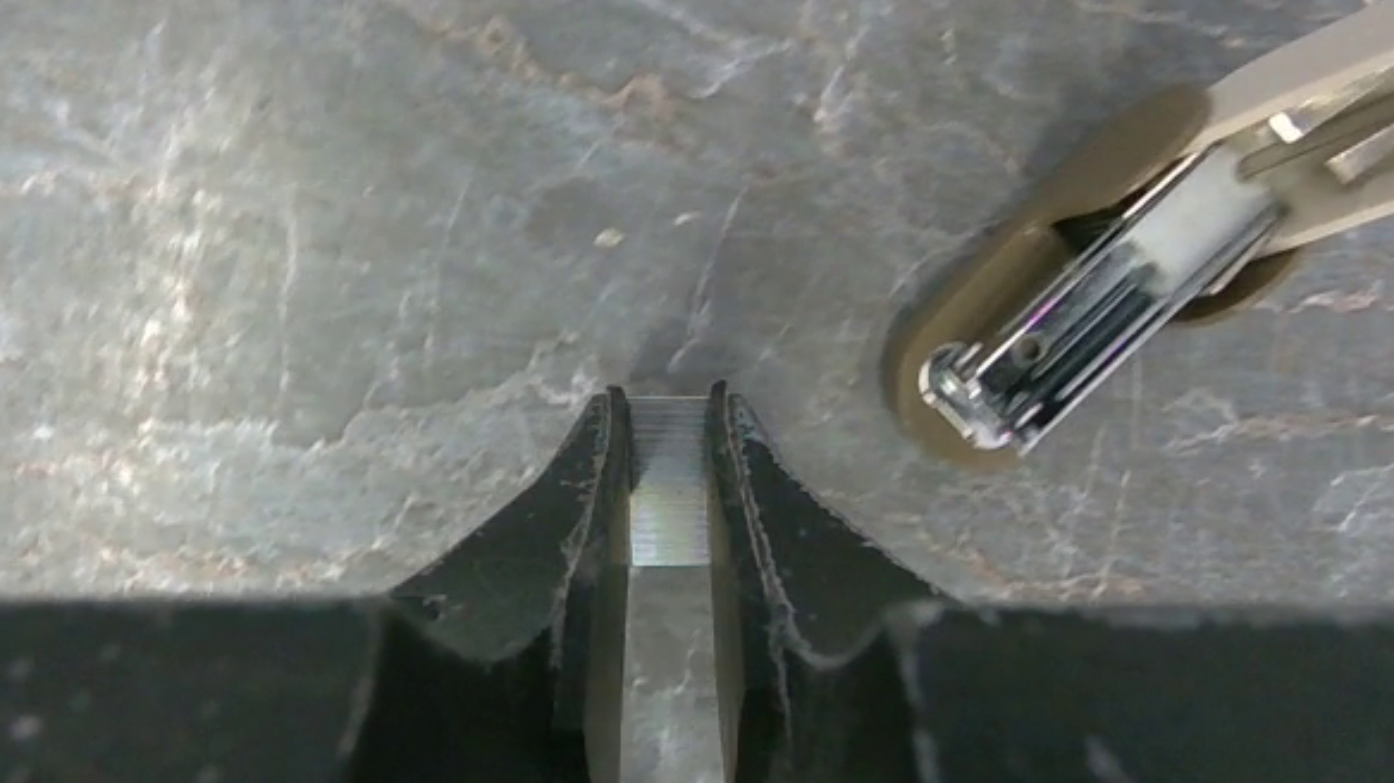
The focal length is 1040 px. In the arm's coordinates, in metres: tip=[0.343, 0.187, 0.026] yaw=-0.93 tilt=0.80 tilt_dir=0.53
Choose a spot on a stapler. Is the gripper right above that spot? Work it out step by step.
Stapler: pixel (1204, 213)
Going straight down, the gripper lands at: (664, 401)
Error right in the image ≈ 0.075 m
Error up in the image ≈ 0.029 m
Image right, in the arm's axes = (cos(yaw), sin(yaw)) = (cos(-0.93), sin(-0.93)) = (0.598, -0.802)
Image up, in the arm's axes = (-sin(yaw), cos(yaw)) = (0.802, 0.598)
Move = error right * image right + error up * image up = 0.075 * (0.598, -0.802) + 0.029 * (0.802, 0.598) = (0.068, -0.043) m
New position = tip + move = (0.343, 0.187) + (0.068, -0.043) = (0.411, 0.144) m
Distance to move = sqrt(0.068^2 + (-0.043)^2) = 0.080 m
Lined up (within 0.02 m)? 0.080 >= 0.02, so no
